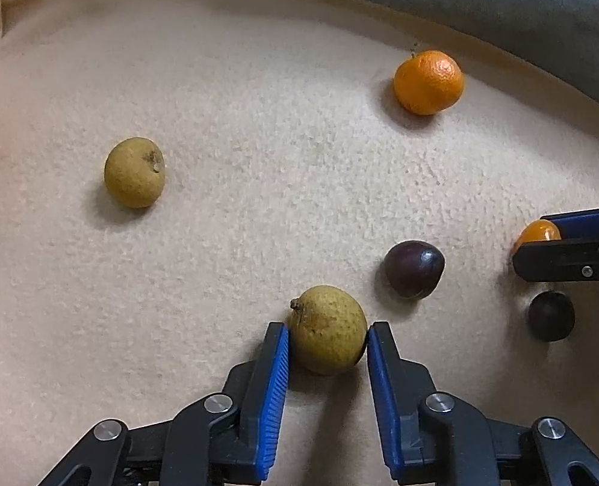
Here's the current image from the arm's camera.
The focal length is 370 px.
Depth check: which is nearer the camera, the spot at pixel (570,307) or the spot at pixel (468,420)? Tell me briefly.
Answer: Pretty sure it's the spot at pixel (468,420).
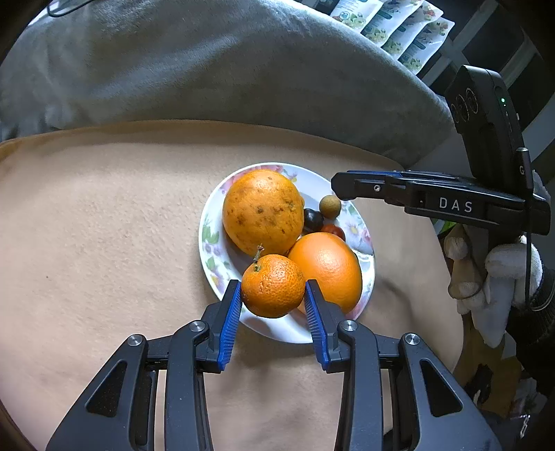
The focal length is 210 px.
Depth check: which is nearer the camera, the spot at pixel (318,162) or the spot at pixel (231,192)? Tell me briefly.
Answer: Pretty sure it's the spot at pixel (231,192).
